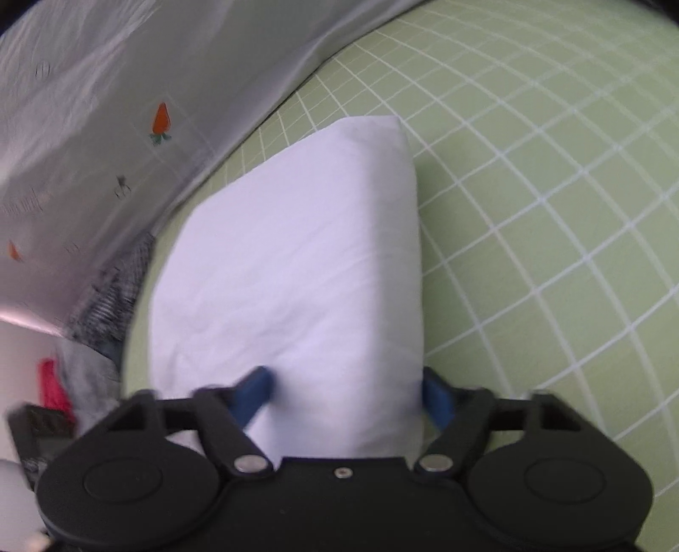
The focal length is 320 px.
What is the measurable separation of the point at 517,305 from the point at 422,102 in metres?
0.204

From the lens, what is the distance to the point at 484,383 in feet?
0.518

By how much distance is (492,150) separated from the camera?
191 millimetres

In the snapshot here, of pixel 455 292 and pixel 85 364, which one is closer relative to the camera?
pixel 455 292

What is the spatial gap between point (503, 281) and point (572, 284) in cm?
4.1

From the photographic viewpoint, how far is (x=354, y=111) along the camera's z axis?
0.973ft

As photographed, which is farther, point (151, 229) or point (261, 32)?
point (151, 229)

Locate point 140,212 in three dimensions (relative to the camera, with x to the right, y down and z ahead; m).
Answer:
(-0.369, -0.150, 0.468)

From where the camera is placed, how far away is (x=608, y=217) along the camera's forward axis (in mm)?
135

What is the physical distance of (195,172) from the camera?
0.457 meters

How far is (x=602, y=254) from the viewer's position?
13.5cm

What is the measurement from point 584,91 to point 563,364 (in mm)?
209

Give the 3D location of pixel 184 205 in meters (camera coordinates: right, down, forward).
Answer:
(-0.279, -0.156, 0.479)

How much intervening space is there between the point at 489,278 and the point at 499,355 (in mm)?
44

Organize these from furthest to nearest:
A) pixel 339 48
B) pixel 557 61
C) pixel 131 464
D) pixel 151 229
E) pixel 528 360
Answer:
pixel 151 229, pixel 339 48, pixel 557 61, pixel 528 360, pixel 131 464

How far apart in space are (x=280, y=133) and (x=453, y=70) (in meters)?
0.228

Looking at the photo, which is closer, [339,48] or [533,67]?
[533,67]

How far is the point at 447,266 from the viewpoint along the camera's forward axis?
0.188m

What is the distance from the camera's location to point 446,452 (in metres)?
0.060

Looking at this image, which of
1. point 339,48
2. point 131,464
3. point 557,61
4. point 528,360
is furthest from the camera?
point 339,48

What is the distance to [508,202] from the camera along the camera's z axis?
6.89 inches

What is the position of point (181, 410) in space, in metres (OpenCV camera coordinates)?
(-0.046, 0.032, 0.075)

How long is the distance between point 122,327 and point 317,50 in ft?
1.802
